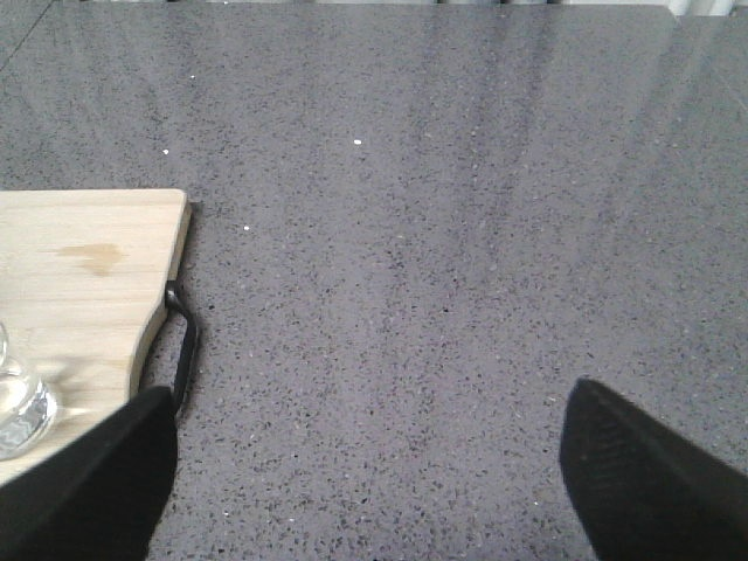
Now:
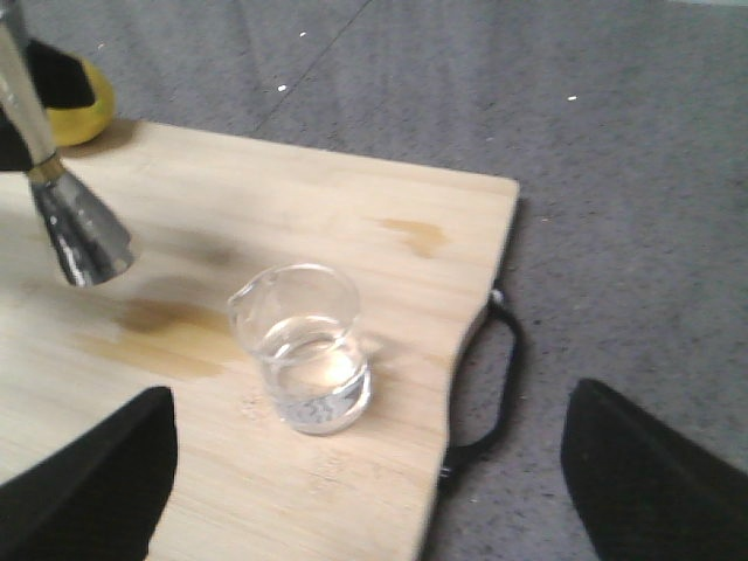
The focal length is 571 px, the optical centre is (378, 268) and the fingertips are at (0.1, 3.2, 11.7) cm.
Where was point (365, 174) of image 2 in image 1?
[38, 208]
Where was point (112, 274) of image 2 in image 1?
out of view
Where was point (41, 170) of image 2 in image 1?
out of view
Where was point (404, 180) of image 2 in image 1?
[79, 207]
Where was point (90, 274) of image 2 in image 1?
out of view
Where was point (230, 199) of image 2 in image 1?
out of view
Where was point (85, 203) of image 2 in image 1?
out of view
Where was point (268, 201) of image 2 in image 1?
out of view
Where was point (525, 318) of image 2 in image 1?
[201, 306]
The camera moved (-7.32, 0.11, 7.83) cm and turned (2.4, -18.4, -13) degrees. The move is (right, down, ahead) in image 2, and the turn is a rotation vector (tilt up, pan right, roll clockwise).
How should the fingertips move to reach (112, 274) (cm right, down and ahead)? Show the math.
In image 1: out of view, so can't triangulate
Depth by eye ≈ 26.0 cm
Right of the camera = (x - centre x) · depth / focal length = (112 - 378) · 26.0 / 571 = -12.1 cm
Down from the camera = (y - centre y) · depth / focal length = (274 - 268) · 26.0 / 571 = 0.3 cm
From the fingertips = (right, down, depth) - fingertips = (-12.1, 0.3, 26.0) - (0.1, 3.2, 11.7) = (-12.2, -2.9, 14.3) cm
Between the fingers? no
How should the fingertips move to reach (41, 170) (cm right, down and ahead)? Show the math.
In image 1: out of view, so can't triangulate
Depth by eye ≈ 22.4 cm
Right of the camera = (x - centre x) · depth / focal length = (41 - 378) · 22.4 / 571 = -13.2 cm
Down from the camera = (y - centre y) · depth / focal length = (170 - 268) · 22.4 / 571 = -3.8 cm
From the fingertips = (right, down, depth) - fingertips = (-13.2, -3.8, 22.4) - (0.1, 3.2, 11.7) = (-13.3, -7.0, 10.7) cm
Between the fingers? no
